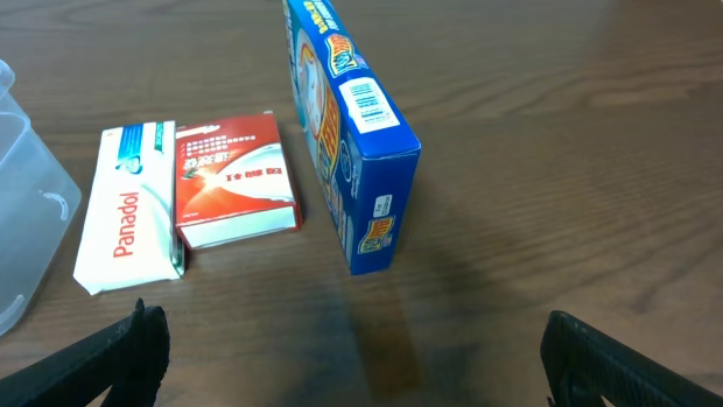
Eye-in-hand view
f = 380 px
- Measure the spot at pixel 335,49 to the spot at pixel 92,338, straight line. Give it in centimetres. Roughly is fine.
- 17 cm
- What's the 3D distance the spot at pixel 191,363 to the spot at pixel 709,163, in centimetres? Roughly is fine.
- 39 cm
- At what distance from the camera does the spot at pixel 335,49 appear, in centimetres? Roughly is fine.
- 20 cm
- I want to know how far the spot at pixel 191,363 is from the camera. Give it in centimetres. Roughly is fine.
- 20 cm
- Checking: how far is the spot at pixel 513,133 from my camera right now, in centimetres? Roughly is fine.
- 31 cm
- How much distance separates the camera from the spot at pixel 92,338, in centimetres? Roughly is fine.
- 7 cm
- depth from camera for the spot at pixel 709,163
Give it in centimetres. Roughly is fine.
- 29 cm
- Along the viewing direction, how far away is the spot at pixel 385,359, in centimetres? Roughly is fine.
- 20 cm
